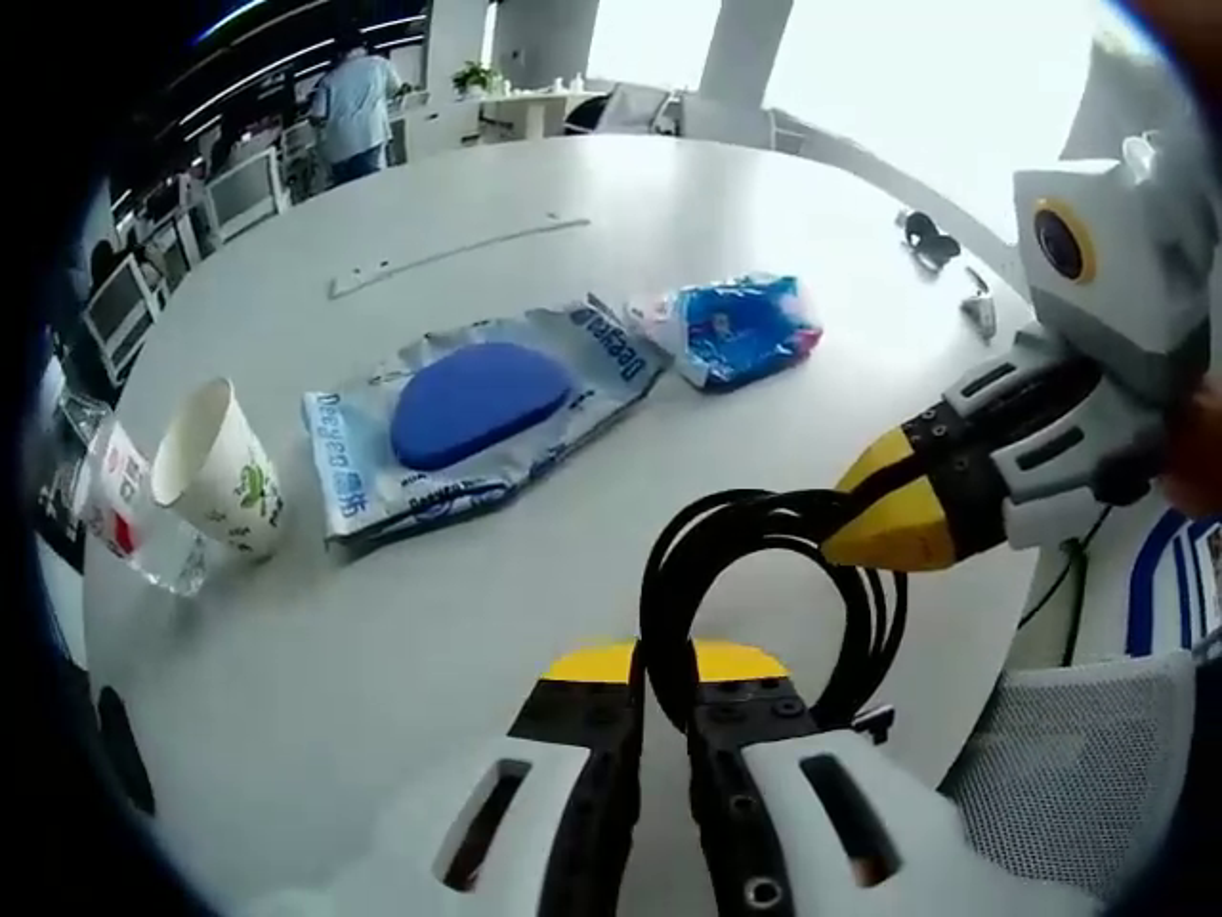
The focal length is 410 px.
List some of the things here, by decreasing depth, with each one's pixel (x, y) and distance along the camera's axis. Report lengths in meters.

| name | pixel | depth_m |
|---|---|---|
| blue plastic snack packet | [736, 333] | 0.288 |
| blue oval object | [463, 404] | 0.207 |
| wet wipes package | [371, 499] | 0.166 |

